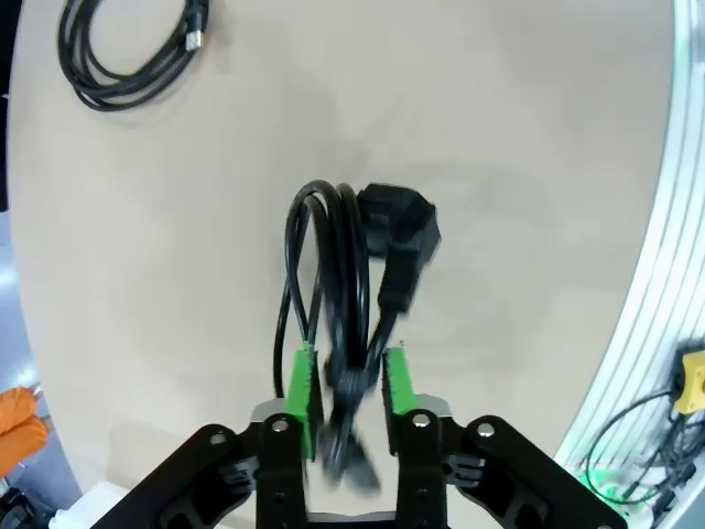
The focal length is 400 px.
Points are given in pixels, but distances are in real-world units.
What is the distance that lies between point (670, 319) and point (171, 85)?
2.026 ft

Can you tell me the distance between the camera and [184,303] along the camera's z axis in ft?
1.034

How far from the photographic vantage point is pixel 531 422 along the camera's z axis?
1.025 ft

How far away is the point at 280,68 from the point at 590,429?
1.934ft

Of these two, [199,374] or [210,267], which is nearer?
[210,267]

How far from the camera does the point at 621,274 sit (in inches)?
10.24

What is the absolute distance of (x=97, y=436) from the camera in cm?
40.1

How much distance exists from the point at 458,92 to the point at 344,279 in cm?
16.8

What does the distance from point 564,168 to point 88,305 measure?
42.9 centimetres

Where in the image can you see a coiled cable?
(336, 265)

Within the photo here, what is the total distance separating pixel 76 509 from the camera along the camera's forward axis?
0.354 m

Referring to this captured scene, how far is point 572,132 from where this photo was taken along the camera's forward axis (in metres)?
0.234

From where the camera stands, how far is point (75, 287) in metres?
0.329

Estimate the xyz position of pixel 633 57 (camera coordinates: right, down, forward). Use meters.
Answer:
(0.206, -0.156, 0.206)

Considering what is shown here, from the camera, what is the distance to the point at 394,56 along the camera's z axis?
235mm

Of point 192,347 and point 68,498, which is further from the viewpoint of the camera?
point 68,498

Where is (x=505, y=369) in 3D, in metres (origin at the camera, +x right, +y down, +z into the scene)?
(0.124, 0.078, 0.298)

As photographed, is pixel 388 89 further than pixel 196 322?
No
